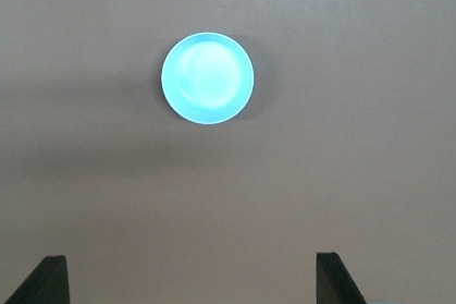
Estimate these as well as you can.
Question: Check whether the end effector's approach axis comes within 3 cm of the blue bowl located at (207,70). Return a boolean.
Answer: False

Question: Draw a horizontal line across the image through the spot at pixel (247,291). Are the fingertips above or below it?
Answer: The fingertips appear above the spot at pixel (247,291) in the image.

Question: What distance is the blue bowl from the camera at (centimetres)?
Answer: The blue bowl sits 58.7 cm from the camera.

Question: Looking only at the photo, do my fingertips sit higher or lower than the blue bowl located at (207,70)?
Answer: The fingertips are lower in the photo.

